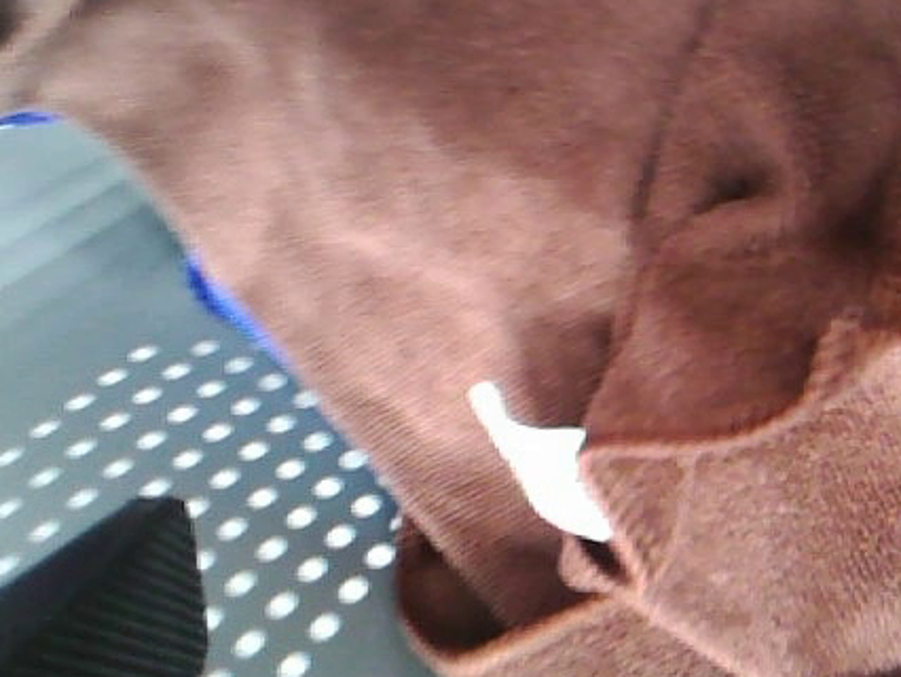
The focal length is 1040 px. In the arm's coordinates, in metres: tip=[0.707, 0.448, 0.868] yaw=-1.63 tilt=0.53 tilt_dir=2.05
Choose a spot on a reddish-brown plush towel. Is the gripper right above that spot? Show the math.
Reddish-brown plush towel: at (614, 206)
Spot straight below the gripper: (668, 431)
Gap right in the image ≈ -0.025 m
Gap up in the image ≈ 0.010 m
Image right, in the arm's axes = (cos(yaw), sin(yaw)) = (cos(-1.63), sin(-1.63)) = (-0.059, -0.998)
Image up, in the arm's axes = (-sin(yaw), cos(yaw)) = (0.998, -0.059)
Move = gap right × image right + gap up × image up = -0.025 × (-0.059, -0.998) + 0.010 × (0.998, -0.059) = (0.011, 0.024) m
Goal = tip + move = (0.707, 0.448) + (0.011, 0.024) = (0.718, 0.472) m
Length of the move = √(0.011² + 0.024²) = 0.026 m
Lined up (within 0.02 m)? 0.026 ≥ 0.02, so no
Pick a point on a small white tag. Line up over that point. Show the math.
Small white tag: at (540, 460)
Spot straight below the gripper: (668, 431)
Gap right in the image ≈ -0.024 m
Gap up in the image ≈ -0.024 m
Image right, in the arm's axes = (cos(yaw), sin(yaw)) = (cos(-1.63), sin(-1.63)) = (-0.059, -0.998)
Image up, in the arm's axes = (-sin(yaw), cos(yaw)) = (0.998, -0.059)
Move = gap right × image right + gap up × image up = -0.024 × (-0.059, -0.998) + (-0.024) × (0.998, -0.059) = (-0.023, 0.025) m
Goal = tip + move = (0.707, 0.448) + (-0.023, 0.025) = (0.684, 0.473) m
Length of the move = √((-0.023)² + 0.025²) = 0.034 m
Lined up already (within 0.02 m)? 0.034 ≥ 0.02, so no
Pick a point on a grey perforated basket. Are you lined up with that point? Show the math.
Grey perforated basket: at (290, 551)
Spot straight below the gripper: (668, 431)
Gap right in the image ≈ -0.087 m
Gap up in the image ≈ -0.085 m
Image right, in the arm's axes = (cos(yaw), sin(yaw)) = (cos(-1.63), sin(-1.63)) = (-0.059, -0.998)
Image up, in the arm's axes = (-sin(yaw), cos(yaw)) = (0.998, -0.059)
Move = gap right × image right + gap up × image up = -0.087 × (-0.059, -0.998) + (-0.085) × (0.998, -0.059) = (-0.080, 0.092) m
Goal = tip + move = (0.707, 0.448) + (-0.080, 0.092) = (0.627, 0.540) m
Length of the move = √((-0.080)² + 0.092²) = 0.122 m
Lined up (within 0.02 m)? 0.122 ≥ 0.02, so no
